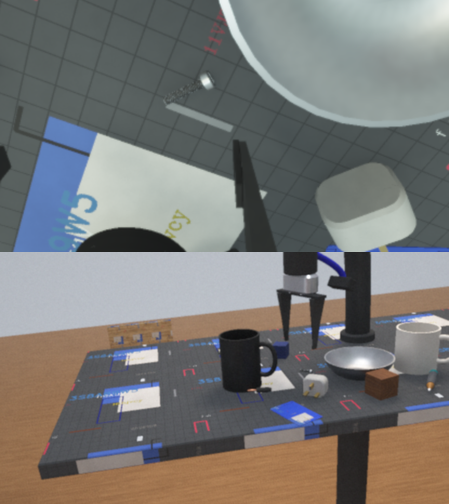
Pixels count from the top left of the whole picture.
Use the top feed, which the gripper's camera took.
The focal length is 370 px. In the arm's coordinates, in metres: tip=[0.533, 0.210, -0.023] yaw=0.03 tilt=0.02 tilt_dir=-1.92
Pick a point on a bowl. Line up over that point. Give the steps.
Bowl: pixel (365, 3)
Spot straight below the gripper: (148, 83)
Error right in the image ≈ 0.104 m
Error up in the image ≈ 0.039 m
Image right, in the arm's axes = (cos(yaw), sin(yaw)) = (cos(0.03), sin(0.03)) = (1.000, 0.030)
Image up, in the arm's axes = (-sin(yaw), cos(yaw)) = (-0.030, 1.000)
Move = error right · image right + error up · image up = 0.104 · (1.000, 0.030) + 0.039 · (-0.030, 1.000) = (0.103, 0.042) m
Goal = tip + move = (0.533, 0.210) + (0.103, 0.042) = (0.636, 0.252) m
Distance to move = √(0.103² + 0.042²) = 0.111 m
Lined up before moving (within 0.02 m)? 0.111 ≥ 0.02, so no
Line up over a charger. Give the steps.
Charger: pixel (366, 209)
Spot straight below the gripper: (148, 83)
Error right in the image ≈ 0.110 m
Error up in the image ≈ -0.058 m
Image right, in the arm's axes = (cos(yaw), sin(yaw)) = (cos(0.03), sin(0.03)) = (1.000, 0.030)
Image up, in the arm's axes = (-sin(yaw), cos(yaw)) = (-0.030, 1.000)
Move = error right · image right + error up · image up = 0.110 · (1.000, 0.030) + (-0.058) · (-0.030, 1.000) = (0.112, -0.055) m
Goal = tip + move = (0.533, 0.210) + (0.112, -0.055) = (0.645, 0.155) m
Distance to move = √(0.112² + (-0.055)²) = 0.125 m
Lined up before moving (within 0.02 m)? 0.125 ≥ 0.02, so no
